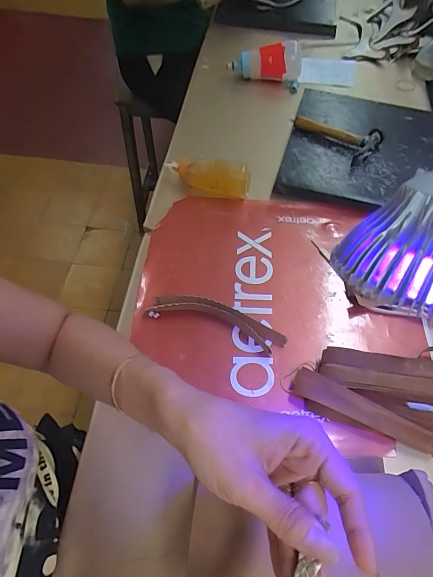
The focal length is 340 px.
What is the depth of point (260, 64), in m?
0.70
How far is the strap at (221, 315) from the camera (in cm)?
45.9
